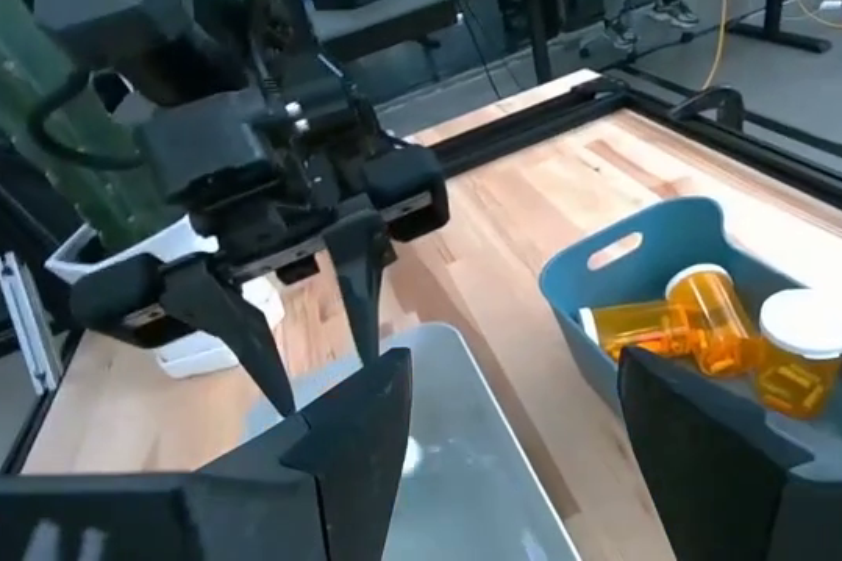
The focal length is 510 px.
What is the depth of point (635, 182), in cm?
53.6
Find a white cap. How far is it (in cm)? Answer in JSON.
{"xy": [809, 325], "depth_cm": 27.7}
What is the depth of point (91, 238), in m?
0.428
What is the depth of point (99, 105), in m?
0.377
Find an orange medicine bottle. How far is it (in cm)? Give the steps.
Position in the image: (702, 288)
Opposite edges: (689, 268), (739, 374)
Apparent size = sqrt((739 - 689)**2 + (374 - 268)**2) = 117 px
Actual size ~ 7.6 cm
Depth = focal length * actual size / apparent size = 510 * 7.6 / 117 = 33.1 cm
